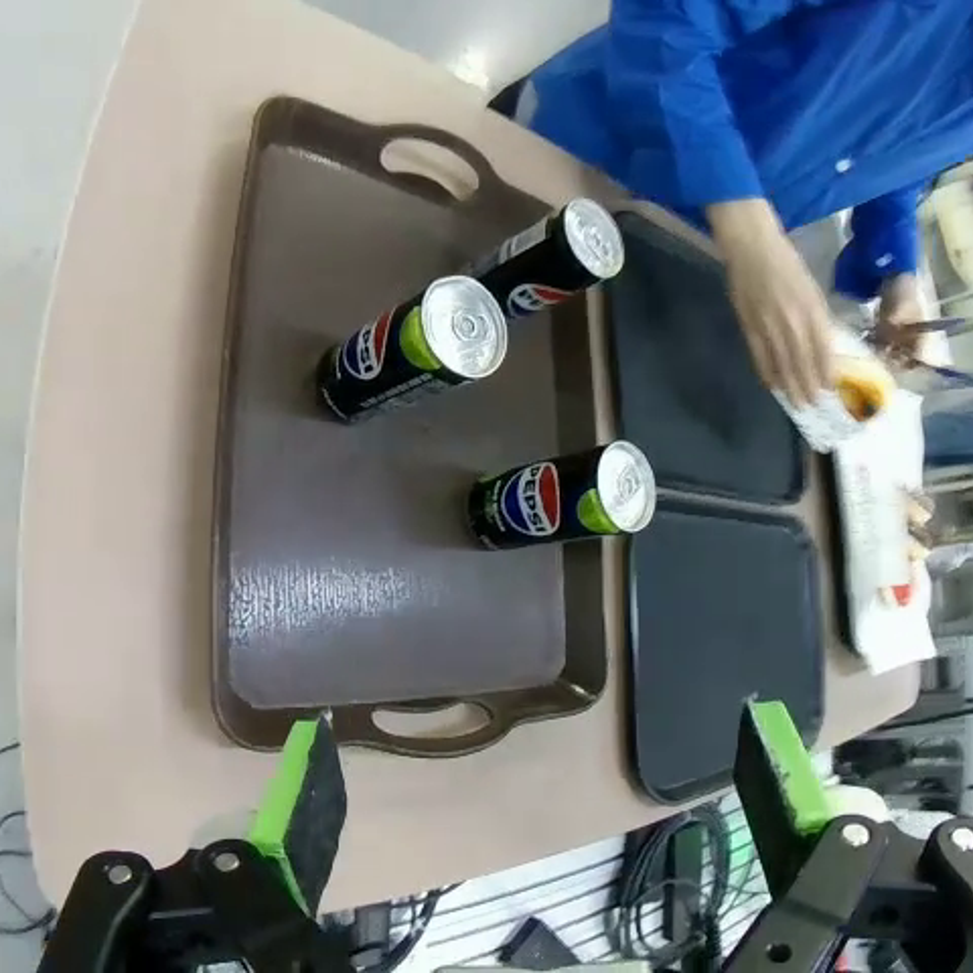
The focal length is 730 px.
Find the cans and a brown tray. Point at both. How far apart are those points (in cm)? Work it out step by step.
Cans: pixel (566, 497), depth ≈ 40.9 cm
Brown tray: pixel (390, 609), depth ≈ 43.1 cm
Difference across the image ≈ 12.3 cm
Depth difference = 43.1 - 40.9 = 2.2 cm
Total distance = sqrt(difference across the image^2 + depth difference^2) = sqrt(12.3^2 + 2.2^2) = 12.5 cm
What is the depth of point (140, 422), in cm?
34.3
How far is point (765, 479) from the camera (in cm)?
76.4
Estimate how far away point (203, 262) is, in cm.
37.2
